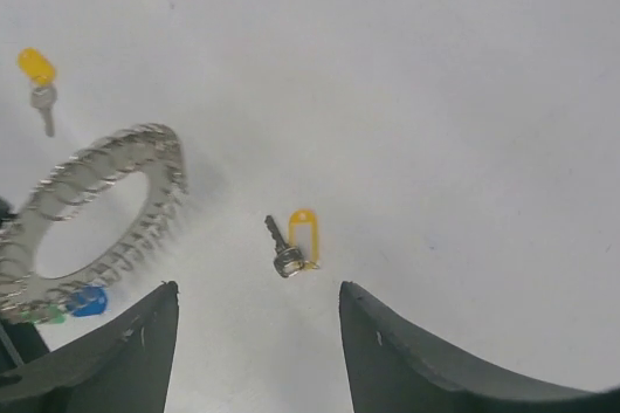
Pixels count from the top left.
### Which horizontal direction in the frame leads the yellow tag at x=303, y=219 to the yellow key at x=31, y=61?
left

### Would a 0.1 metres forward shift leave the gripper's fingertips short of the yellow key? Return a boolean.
true

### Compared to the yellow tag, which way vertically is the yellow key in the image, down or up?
up

